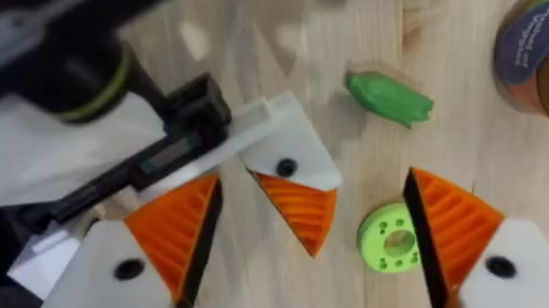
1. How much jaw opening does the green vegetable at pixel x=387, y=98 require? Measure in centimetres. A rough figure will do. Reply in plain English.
From the image, the width of the green vegetable at pixel x=387, y=98 is estimated at 4 cm.
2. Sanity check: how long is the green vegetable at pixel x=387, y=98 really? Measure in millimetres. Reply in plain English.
Tip to tip, the green vegetable at pixel x=387, y=98 measures about 90 mm.
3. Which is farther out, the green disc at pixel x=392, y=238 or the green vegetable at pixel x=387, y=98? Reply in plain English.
When the green disc at pixel x=392, y=238 and the green vegetable at pixel x=387, y=98 are compared by camera distance, the farther is the green disc.
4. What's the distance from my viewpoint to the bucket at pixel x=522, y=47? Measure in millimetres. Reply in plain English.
The bucket at pixel x=522, y=47 sits 342 mm from the camera.
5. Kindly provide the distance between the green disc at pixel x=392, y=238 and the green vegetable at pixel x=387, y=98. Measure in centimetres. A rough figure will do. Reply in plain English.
The distance separating the green disc at pixel x=392, y=238 and the green vegetable at pixel x=387, y=98 is roughly 18 cm.
